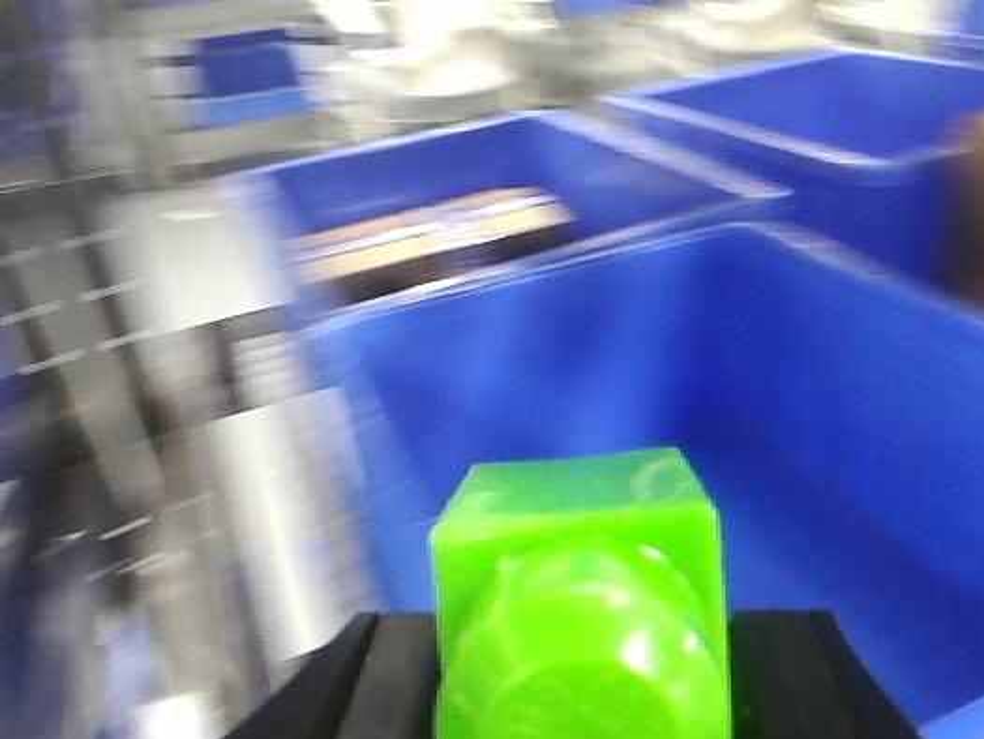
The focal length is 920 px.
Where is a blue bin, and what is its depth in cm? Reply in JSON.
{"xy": [842, 430], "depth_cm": 59.0}
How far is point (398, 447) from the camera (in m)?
0.611
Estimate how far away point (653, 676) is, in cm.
8.9
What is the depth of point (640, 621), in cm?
9.0
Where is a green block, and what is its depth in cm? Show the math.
Pixel: (578, 542)
Edge pixels: (442, 678), (730, 672)
Size in pixels = √((730 − 442)² + (678 − 672)²) = 288 px
Physical size ≈ 2.9 cm
Depth = focal length × physical size / size in pixels = 920 × 2.9 / 288 = 9.3 cm
